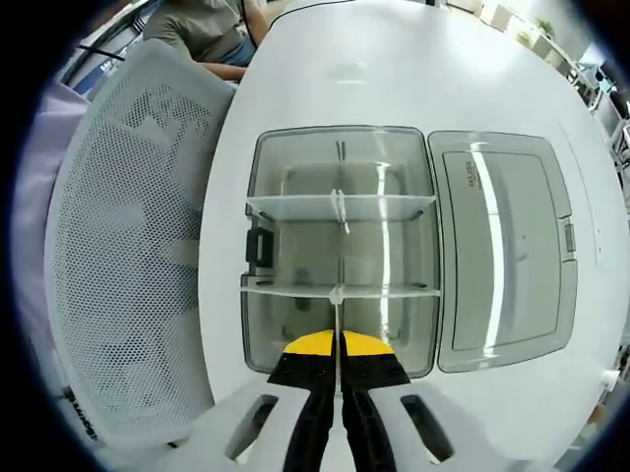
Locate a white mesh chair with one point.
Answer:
(128,246)

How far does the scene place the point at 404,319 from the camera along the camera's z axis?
13.8cm

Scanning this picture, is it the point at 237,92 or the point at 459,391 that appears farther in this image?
the point at 237,92

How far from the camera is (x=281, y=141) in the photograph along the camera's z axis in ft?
0.451

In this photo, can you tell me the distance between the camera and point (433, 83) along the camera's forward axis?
6.93 inches

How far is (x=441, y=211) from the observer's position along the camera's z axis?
0.113 metres

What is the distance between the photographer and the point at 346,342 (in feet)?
0.299

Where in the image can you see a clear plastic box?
(295, 177)

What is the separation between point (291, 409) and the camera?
47mm

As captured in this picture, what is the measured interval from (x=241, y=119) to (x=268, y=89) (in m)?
0.051

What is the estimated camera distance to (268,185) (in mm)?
148

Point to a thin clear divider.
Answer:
[338,315]

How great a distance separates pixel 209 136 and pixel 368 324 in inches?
10.57

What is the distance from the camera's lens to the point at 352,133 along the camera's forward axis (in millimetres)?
129

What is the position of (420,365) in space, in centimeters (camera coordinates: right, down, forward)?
(5.4, 7.5, 9.7)

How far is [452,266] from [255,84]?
291mm

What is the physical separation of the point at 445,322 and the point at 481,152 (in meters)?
0.115

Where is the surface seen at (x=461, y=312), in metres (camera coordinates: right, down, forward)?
(0.077, 0.043, 0.099)

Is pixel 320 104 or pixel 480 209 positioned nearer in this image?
pixel 480 209

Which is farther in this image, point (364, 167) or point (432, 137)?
point (364, 167)
